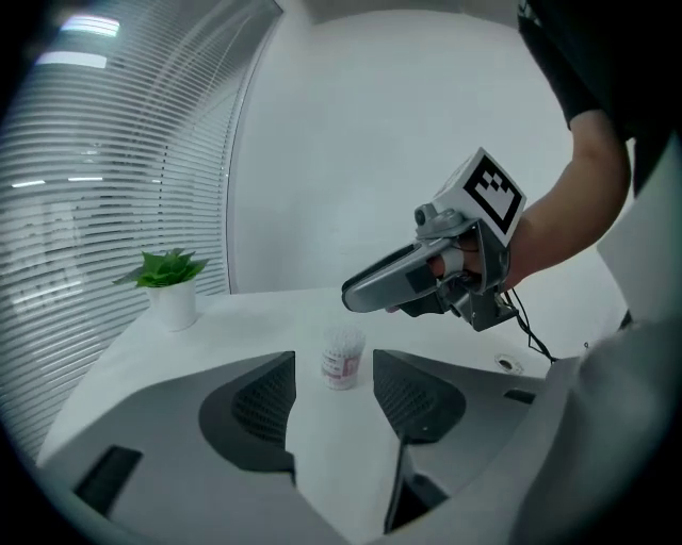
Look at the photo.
Query: What distance is the cotton swab container from the camera at, in inches?
Result: ~6.1 inches
Query: Camera-to-pixel (456,332) range, in inches?
Result: ~12.6 inches
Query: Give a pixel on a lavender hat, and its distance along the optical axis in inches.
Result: Not found
